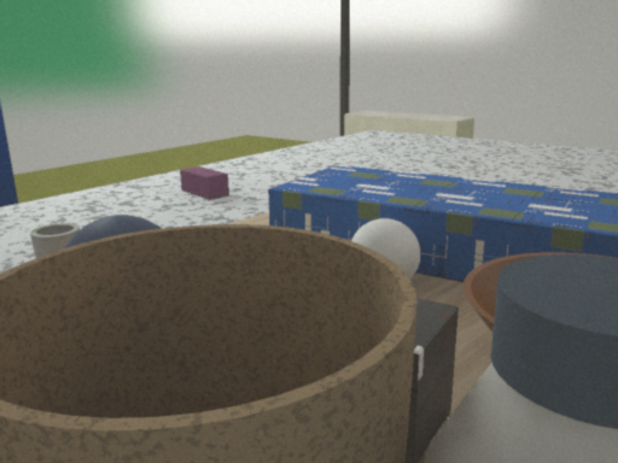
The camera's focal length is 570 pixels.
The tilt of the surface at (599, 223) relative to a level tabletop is 0 degrees.
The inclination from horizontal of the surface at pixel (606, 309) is 0 degrees.
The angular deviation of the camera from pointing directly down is 72 degrees.
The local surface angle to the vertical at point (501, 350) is 0 degrees.
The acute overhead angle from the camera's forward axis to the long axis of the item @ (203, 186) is 41 degrees.
